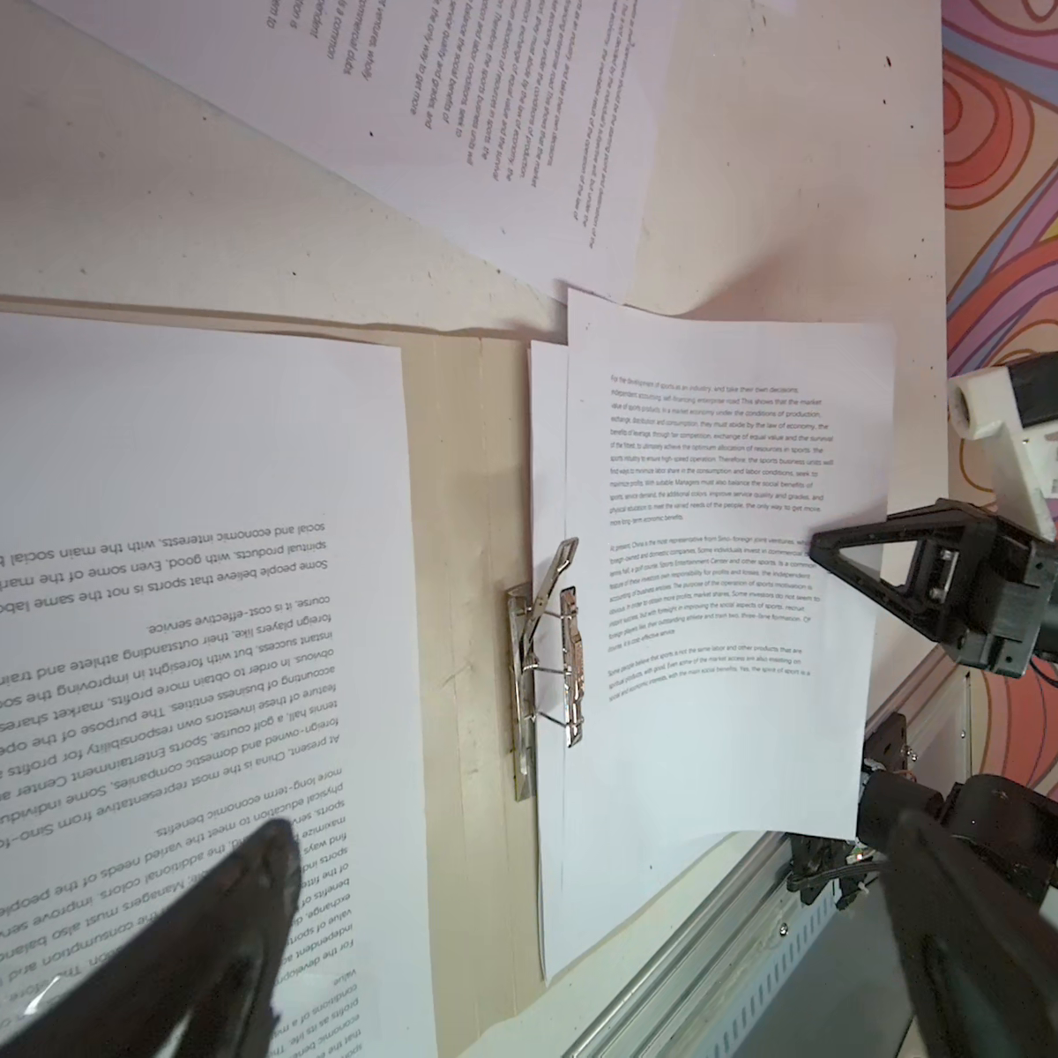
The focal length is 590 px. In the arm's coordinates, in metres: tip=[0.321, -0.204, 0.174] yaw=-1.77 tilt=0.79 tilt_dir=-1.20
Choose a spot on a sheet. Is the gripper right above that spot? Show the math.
Sheet: at (79, 611)
Spot straight below the gripper: (288, 646)
Gap right in the image ≈ -0.058 m
Gap up in the image ≈ 0.020 m
Image right, in the arm's axes = (cos(yaw), sin(yaw)) = (cos(-1.77), sin(-1.77)) = (-0.198, -0.980)
Image up, in the arm's axes = (-sin(yaw), cos(yaw)) = (0.980, -0.198)
Move = gap right × image right + gap up × image up = -0.058 × (-0.198, -0.980) + 0.020 × (0.980, -0.198) = (0.031, 0.053) m
Target = tip + move = (0.321, -0.204) + (0.031, 0.053) = (0.352, -0.151) m
Length of the move = √(0.031² + 0.053²) = 0.061 m
Lined up (within 0.02 m)? 0.061 ≥ 0.02, so no
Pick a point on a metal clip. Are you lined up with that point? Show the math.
Metal clip: at (525, 607)
Spot straight below the gripper: (288, 646)
Gap right in the image ≈ 0.103 m
Gap up in the image ≈ -0.001 m
Image right, in the arm's axes = (cos(yaw), sin(yaw)) = (cos(-1.77), sin(-1.77)) = (-0.198, -0.980)
Image up, in the arm's axes = (-sin(yaw), cos(yaw)) = (0.980, -0.198)
Move = gap right × image right + gap up × image up = 0.103 × (-0.198, -0.980) + (-0.001) × (0.980, -0.198) = (-0.021, -0.101) m
Target = tip + move = (0.321, -0.204) + (-0.021, -0.101) = (0.300, -0.305) m
Length of the move = √((-0.021)² + (-0.101)²) = 0.103 m
Lined up (within 0.02 m)? 0.103 ≥ 0.02, so no
